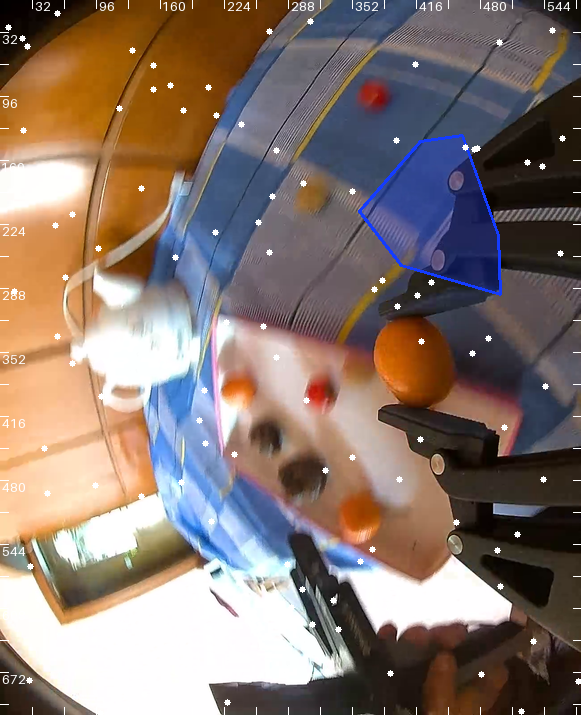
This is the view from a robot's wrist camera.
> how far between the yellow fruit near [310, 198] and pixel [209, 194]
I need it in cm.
21 centimeters.
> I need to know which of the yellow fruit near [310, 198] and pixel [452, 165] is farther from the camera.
The yellow fruit near [310, 198].
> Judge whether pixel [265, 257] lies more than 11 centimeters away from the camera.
Yep.
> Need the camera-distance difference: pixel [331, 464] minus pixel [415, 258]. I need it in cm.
9 centimeters.
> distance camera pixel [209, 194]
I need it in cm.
31 centimeters.
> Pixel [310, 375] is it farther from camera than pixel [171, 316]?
Nope.
